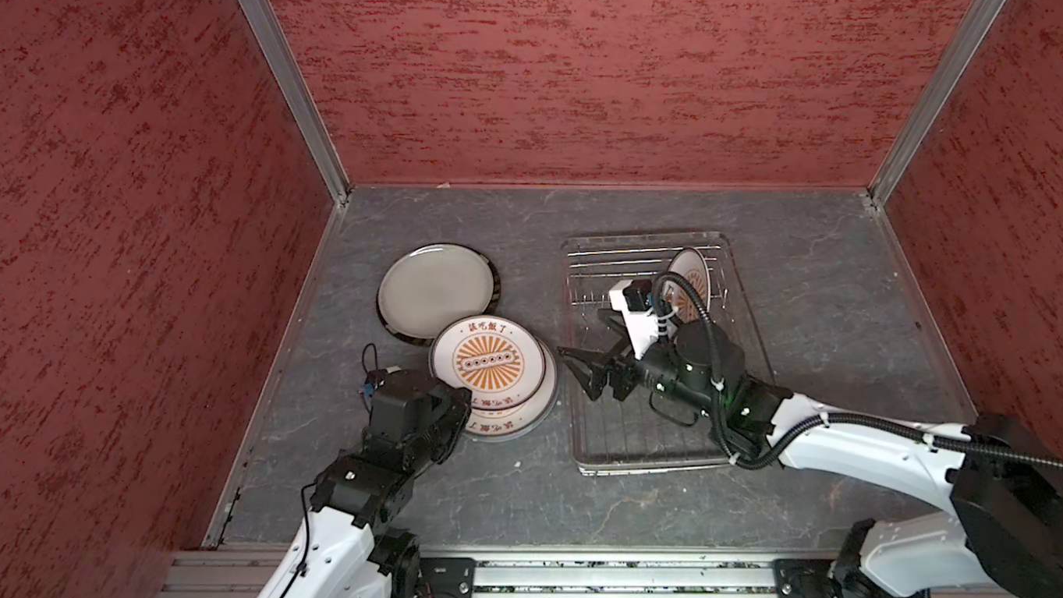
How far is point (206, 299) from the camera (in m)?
0.842
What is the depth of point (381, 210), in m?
1.209
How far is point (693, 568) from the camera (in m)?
0.782
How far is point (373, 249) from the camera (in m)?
1.140
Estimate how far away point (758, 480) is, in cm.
85.1
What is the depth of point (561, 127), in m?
1.152
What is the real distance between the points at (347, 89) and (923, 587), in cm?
116.3
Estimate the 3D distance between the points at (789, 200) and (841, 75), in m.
0.287
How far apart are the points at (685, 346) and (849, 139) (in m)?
0.803
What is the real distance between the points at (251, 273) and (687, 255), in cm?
73.8
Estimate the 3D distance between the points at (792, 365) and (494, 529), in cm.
55.6
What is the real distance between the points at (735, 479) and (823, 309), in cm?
37.7
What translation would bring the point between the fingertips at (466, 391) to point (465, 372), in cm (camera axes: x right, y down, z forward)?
-0.7, -2.4, 2.2
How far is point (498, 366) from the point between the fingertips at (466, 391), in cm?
6.9
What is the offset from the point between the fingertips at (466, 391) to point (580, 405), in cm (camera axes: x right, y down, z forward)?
16.9, 3.9, 6.2
